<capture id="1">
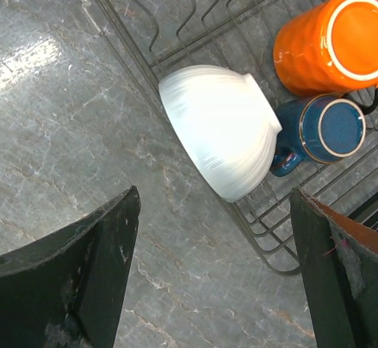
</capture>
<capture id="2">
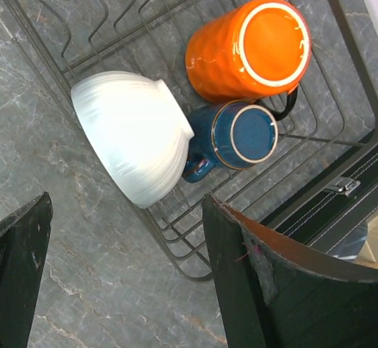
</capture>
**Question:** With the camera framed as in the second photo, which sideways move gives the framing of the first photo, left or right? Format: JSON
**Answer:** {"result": "left"}

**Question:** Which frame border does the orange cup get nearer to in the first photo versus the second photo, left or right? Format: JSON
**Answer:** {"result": "right"}

